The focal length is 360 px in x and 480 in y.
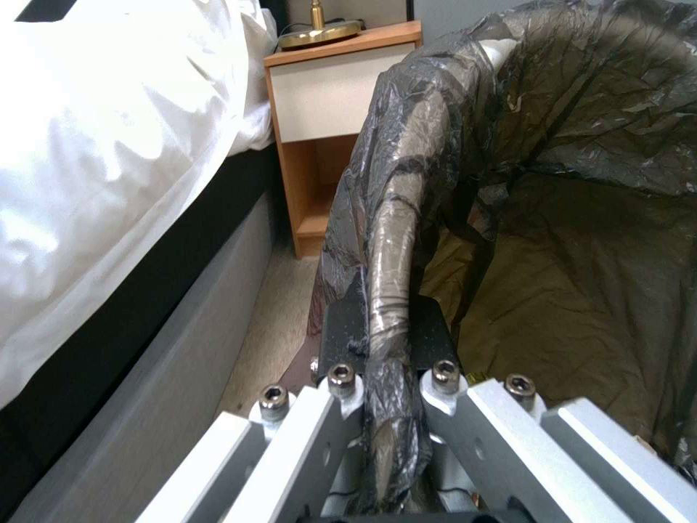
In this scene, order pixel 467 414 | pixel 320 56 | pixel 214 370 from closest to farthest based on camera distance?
1. pixel 467 414
2. pixel 214 370
3. pixel 320 56

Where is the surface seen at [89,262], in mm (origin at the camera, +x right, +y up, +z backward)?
(-304, 3, -415)

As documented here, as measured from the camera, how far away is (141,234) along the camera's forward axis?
487mm

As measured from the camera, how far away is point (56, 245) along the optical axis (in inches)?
14.82

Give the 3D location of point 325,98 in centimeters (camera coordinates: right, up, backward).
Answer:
(-5.3, 31.9, -89.6)

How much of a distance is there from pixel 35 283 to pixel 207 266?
1.191 ft

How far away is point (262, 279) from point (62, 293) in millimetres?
621

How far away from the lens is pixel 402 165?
0.119 metres

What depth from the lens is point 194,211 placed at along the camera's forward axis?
65.6cm

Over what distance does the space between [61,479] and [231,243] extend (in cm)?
45.2

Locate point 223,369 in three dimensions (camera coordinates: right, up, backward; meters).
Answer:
(-0.257, -0.163, -0.741)

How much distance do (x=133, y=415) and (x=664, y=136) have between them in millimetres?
596

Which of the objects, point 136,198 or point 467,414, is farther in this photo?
point 136,198

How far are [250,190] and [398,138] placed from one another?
2.708 feet

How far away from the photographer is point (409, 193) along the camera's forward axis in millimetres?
116

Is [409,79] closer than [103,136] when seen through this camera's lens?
Yes

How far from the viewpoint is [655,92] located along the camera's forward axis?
0.456 feet

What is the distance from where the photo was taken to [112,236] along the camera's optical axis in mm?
441

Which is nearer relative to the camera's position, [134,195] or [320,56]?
[134,195]

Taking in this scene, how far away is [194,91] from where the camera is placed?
0.563m

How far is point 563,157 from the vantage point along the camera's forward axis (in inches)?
6.85

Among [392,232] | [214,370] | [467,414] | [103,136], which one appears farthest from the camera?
[214,370]

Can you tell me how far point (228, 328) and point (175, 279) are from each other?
0.178 m
